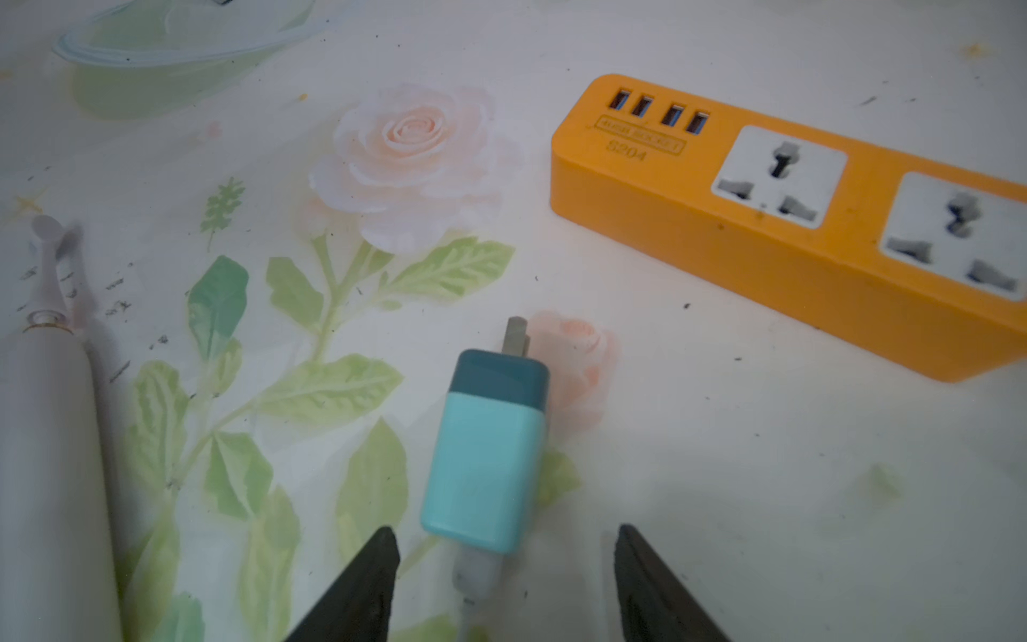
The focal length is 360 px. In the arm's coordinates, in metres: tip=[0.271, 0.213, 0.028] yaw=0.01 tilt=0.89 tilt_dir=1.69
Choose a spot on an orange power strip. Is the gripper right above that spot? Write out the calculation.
Orange power strip: at (779, 266)
Where the gripper would land: (506, 540)
Error right in the image: about 0.091 m
Error up in the image: about 0.076 m
Image right, in the arm's axes = (cos(yaw), sin(yaw)) = (cos(0.01), sin(0.01)) = (1.000, 0.010)
Image up, in the arm's axes = (-sin(yaw), cos(yaw)) = (-0.010, 1.000)
Move = error right * image right + error up * image up = 0.091 * (1.000, 0.010) + 0.076 * (-0.010, 1.000) = (0.090, 0.077) m
New position = tip + move = (0.271, 0.213) + (0.090, 0.077) = (0.361, 0.290) m
Length of the move = sqrt(0.090^2 + 0.077^2) = 0.118 m
Lined up (within 0.02 m)? 0.118 >= 0.02, so no
